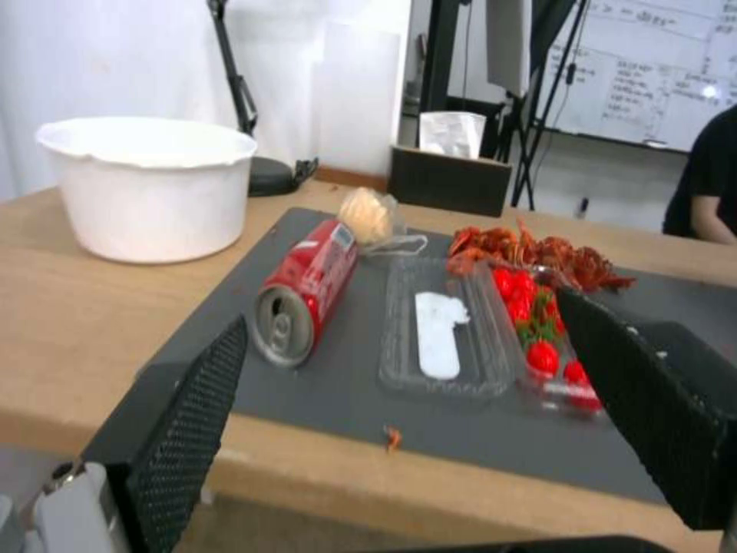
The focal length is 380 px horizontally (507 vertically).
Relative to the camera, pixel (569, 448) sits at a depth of 27.8 cm.
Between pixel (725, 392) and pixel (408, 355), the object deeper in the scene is pixel (408, 355).
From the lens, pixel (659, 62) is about 221.5 cm away.
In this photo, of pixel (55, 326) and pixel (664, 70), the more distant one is pixel (664, 70).
